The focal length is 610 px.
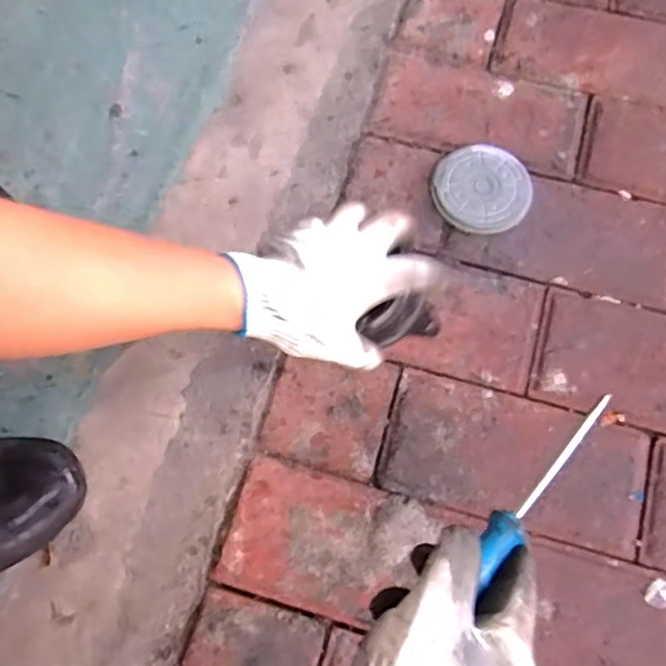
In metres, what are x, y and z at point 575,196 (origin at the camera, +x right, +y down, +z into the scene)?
(0.249, -0.140, 0.622)

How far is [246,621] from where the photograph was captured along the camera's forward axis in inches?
19.95

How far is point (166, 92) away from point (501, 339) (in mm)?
435

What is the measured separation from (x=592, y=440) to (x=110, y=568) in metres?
0.439

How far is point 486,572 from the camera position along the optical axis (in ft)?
1.093

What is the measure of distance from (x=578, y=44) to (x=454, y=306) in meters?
0.362

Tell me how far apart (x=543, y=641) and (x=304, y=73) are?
61.4 cm

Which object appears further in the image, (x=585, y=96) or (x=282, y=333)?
(x=585, y=96)

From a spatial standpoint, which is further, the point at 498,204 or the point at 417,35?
the point at 417,35

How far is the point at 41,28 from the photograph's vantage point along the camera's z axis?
61.5 centimetres

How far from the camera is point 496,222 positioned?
607 millimetres

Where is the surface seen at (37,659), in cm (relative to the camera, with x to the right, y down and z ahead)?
(-24.5, 27.0, 50.1)

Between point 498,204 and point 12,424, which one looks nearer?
point 12,424

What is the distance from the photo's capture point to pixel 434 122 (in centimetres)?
65.9

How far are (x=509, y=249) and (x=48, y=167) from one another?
45.7cm

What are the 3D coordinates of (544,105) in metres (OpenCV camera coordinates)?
(0.233, -0.251, 0.667)

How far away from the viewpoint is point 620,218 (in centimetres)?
61.5

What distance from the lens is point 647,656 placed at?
493 mm

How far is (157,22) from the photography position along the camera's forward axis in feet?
2.155

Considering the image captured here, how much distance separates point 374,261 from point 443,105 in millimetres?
290

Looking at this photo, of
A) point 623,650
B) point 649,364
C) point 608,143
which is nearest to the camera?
point 623,650

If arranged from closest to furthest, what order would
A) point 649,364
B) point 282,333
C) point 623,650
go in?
1. point 282,333
2. point 623,650
3. point 649,364

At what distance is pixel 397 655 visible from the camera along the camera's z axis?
275 mm
